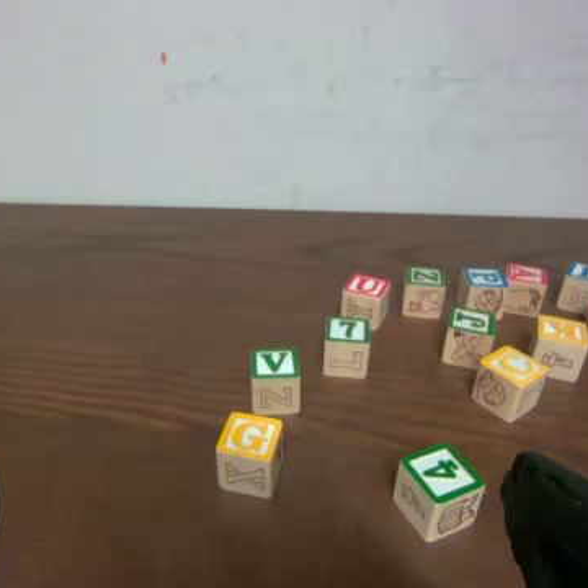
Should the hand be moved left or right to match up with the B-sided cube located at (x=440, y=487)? Right
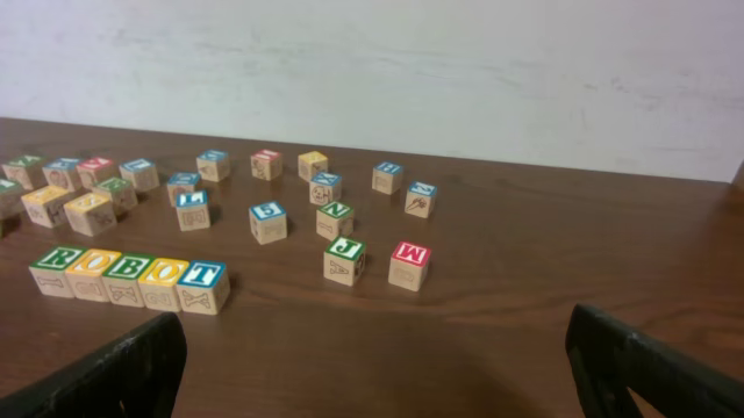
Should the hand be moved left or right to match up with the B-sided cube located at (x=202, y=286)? Left
